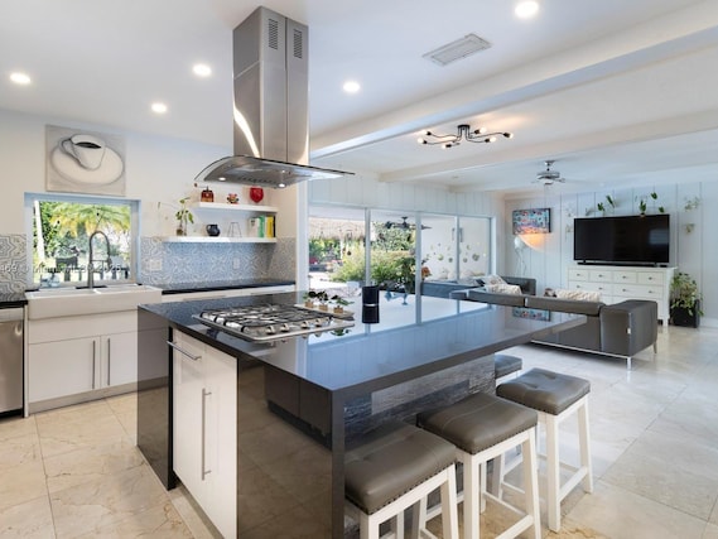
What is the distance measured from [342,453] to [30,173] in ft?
13.5

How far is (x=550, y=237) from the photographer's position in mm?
9057

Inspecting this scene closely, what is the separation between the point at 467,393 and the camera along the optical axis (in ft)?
7.79

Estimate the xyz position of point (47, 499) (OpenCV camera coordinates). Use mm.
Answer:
(-1661, 1224, 2264)

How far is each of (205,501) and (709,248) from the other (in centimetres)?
850

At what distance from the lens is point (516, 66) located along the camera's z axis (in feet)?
9.24

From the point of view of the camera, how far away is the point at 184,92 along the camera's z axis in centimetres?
332

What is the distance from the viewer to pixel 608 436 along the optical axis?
2956 mm

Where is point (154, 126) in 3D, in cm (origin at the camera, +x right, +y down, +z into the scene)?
(-200, -140, 415)

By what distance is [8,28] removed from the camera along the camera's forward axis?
2.37m

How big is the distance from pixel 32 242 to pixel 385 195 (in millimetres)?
4768

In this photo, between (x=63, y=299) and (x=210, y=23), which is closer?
(x=210, y=23)

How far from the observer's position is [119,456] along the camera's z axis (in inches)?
107

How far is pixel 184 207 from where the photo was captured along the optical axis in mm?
4646

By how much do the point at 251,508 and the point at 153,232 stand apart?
142 inches

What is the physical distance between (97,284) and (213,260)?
1.16 m

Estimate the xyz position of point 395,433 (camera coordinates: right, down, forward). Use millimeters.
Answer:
(133, 594, 1526)

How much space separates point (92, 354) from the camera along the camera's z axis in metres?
3.61

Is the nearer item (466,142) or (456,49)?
(456,49)

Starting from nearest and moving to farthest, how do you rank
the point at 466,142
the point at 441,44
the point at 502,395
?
the point at 502,395 < the point at 441,44 < the point at 466,142

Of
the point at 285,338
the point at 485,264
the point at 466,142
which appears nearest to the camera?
the point at 285,338

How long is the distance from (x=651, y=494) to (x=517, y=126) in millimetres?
3398

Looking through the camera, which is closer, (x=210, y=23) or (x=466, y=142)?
(x=210, y=23)
